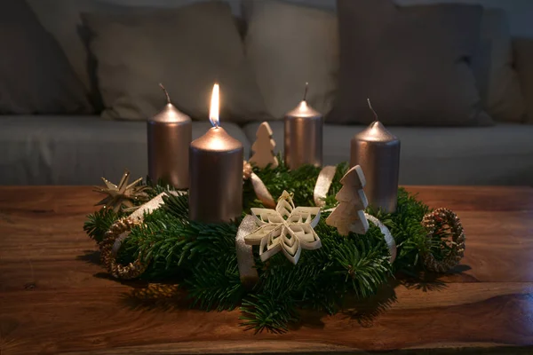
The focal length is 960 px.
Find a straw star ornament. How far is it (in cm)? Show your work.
Location: (285, 229)
Opposite edges: (244, 238), (318, 221)
Size in the image = sqrt((318 - 244)**2 + (238 - 221)**2) = 76 px
True size ~ 7.9 cm
Depth = focal length * true size / size in the image = 960 * 7.9 / 76 = 99.8 cm
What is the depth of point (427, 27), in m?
2.356
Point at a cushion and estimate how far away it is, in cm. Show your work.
Location: (501, 70)
Opposite edges: (493, 9), (509, 121)
Size in the image = sqrt((509 - 493)**2 + (121 - 9)**2) = 113 px
True size ~ 30.9 cm
Depth = focal length * true size / size in the image = 960 * 30.9 / 113 = 262.5 cm
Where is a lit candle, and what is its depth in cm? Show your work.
Location: (216, 172)
Opposite edges: (214, 222), (216, 83)
Size in the image = sqrt((216 - 214)**2 + (222 - 83)**2) = 139 px
True size ~ 15.4 cm
Depth = focal length * true size / size in the image = 960 * 15.4 / 139 = 106.4 cm
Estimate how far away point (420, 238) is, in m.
1.068
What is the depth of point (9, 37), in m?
2.371
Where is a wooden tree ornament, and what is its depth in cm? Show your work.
Location: (350, 204)
Opposite edges: (346, 234), (356, 165)
Size in the image = sqrt((356 - 346)**2 + (234 - 165)**2) = 70 px
True size ~ 7.5 cm
Depth = focal length * true size / size in the image = 960 * 7.5 / 70 = 102.9 cm
